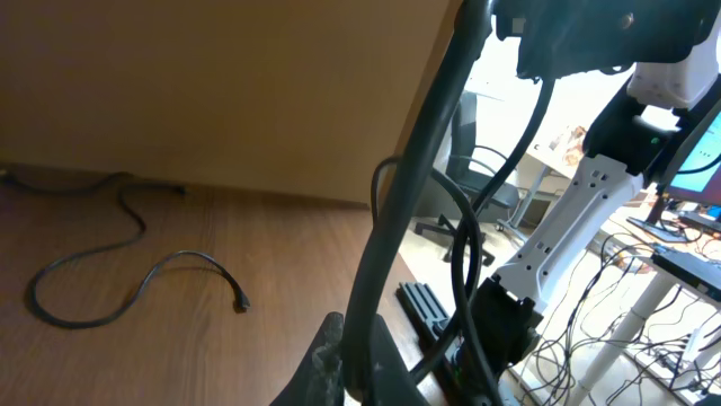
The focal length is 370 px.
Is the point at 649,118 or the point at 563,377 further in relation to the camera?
the point at 563,377

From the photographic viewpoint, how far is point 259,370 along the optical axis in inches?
17.74

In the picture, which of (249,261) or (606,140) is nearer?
(606,140)

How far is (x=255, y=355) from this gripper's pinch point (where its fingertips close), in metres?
0.427

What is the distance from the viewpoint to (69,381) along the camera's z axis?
1.246 ft

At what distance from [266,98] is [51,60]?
37.7 centimetres

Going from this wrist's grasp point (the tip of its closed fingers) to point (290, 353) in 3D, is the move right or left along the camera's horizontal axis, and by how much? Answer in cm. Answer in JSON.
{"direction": "left", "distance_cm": 9.3}

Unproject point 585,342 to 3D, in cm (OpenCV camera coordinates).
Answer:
(128.4, 79.4, 207.3)

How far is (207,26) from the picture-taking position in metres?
0.679

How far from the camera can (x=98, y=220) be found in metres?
0.622

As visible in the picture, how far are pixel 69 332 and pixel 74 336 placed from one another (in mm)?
11

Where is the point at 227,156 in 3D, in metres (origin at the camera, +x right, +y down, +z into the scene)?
(-0.298, -0.105, 0.812)

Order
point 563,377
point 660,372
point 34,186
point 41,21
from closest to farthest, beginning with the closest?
point 41,21, point 34,186, point 563,377, point 660,372

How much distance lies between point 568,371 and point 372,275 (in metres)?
2.185

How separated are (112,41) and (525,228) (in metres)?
3.649

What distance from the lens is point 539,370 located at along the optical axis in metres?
1.814

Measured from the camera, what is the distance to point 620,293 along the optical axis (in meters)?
2.627

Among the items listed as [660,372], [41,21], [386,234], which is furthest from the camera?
[660,372]

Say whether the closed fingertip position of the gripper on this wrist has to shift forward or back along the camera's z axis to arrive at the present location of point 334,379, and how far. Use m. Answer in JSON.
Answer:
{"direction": "back", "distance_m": 0.033}

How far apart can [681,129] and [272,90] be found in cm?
66.8

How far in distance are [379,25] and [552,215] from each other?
534mm

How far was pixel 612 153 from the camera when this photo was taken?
413 millimetres

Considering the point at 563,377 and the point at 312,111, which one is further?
the point at 563,377

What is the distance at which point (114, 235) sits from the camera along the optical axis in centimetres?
60.0

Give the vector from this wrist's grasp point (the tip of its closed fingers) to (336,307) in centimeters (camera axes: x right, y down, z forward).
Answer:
(-3.9, 13.3, 49.4)

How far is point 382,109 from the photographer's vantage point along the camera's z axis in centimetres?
84.9

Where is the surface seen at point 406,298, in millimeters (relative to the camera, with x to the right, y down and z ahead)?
(79, 166, 641)
